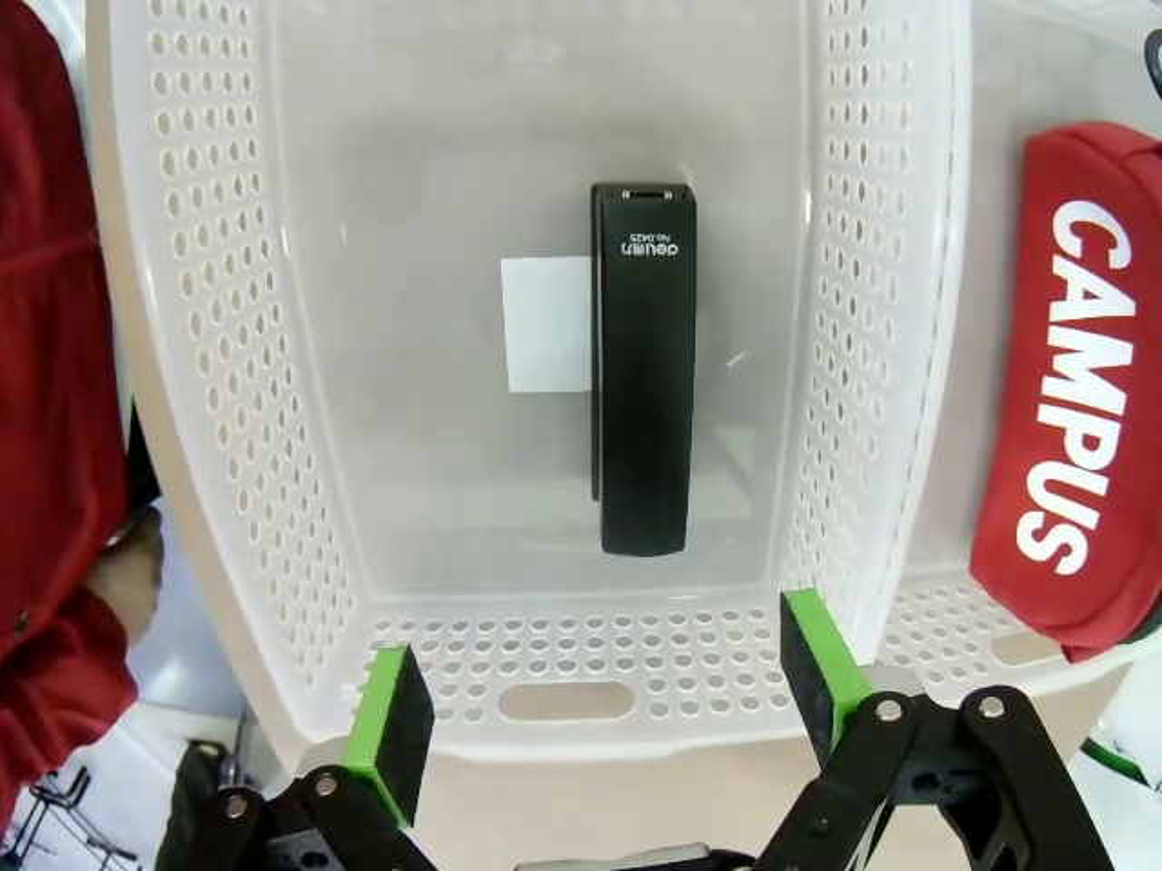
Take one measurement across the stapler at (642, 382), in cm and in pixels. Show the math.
Real span ≈ 11.8 cm
Edges: (641, 556), (645, 184)
Span in pixels = √((645 − 641)² + (556 − 184)²) = 372 px
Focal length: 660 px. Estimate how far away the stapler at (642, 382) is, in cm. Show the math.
Depth = focal length × real span / span in pixels = 660 × 11.8 / 372 = 20.9 cm
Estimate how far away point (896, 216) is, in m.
0.161
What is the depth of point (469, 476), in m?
0.258
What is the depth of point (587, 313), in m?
0.228
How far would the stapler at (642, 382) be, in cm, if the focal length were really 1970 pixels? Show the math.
Depth = focal length × real span / span in pixels = 1970 × 11.8 / 372 = 62.5 cm
